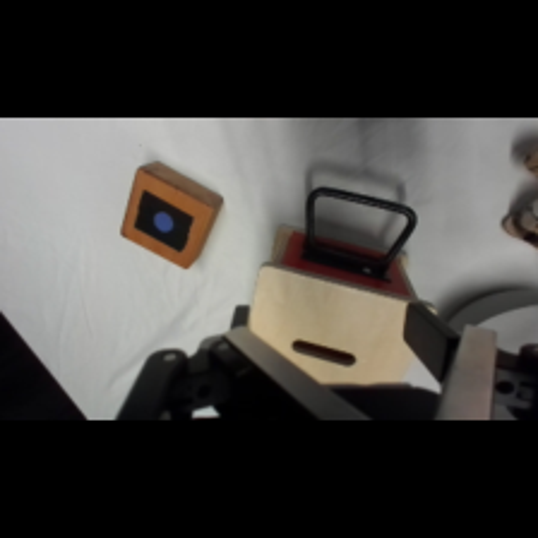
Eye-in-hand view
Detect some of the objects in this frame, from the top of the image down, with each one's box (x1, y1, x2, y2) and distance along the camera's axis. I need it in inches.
- orange wooden block: [122, 163, 223, 269]; 12.6 in
- light wooden box: [250, 226, 418, 387]; 10.3 in
- white round object: [449, 291, 538, 341]; 12.1 in

